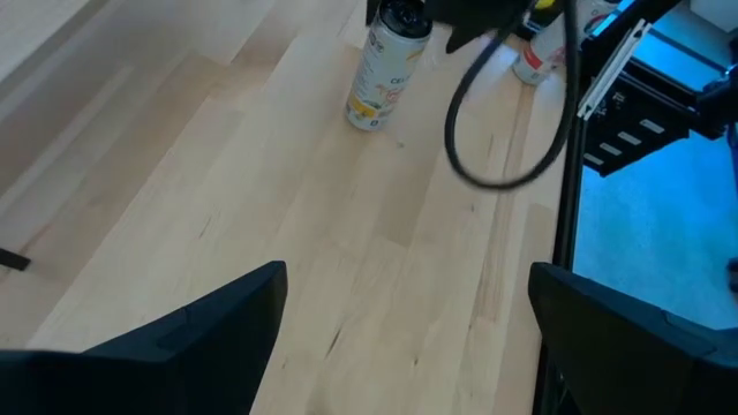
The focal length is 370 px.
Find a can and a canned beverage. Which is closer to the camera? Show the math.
Can: pixel (542, 57), depth ~ 54.4 cm
Canned beverage: pixel (400, 28), depth ~ 33.7 cm
Depths: 33.7 < 54.4
Closer to the camera: canned beverage
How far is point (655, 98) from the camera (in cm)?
63.7
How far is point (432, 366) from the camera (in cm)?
39.1
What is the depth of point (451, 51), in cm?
36.0
